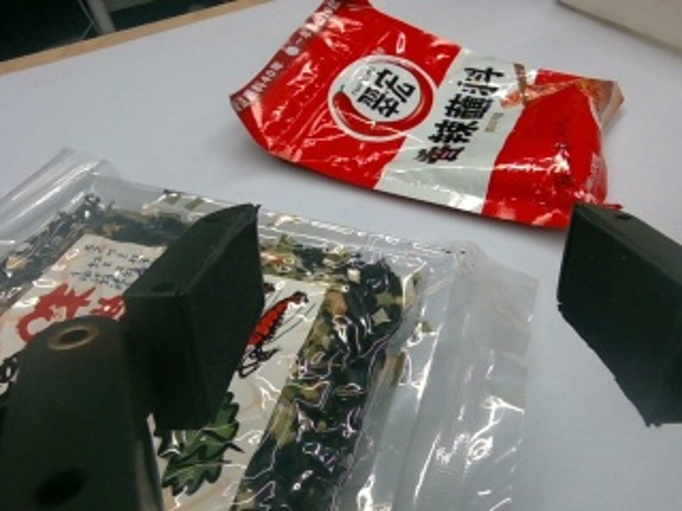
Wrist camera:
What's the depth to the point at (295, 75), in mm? ~290 millimetres.
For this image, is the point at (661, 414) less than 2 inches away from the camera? No.
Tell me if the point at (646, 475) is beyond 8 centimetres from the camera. Yes.
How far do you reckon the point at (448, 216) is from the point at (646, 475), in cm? ~13.9 centimetres.
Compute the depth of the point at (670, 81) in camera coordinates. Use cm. ~30.7 centimetres.
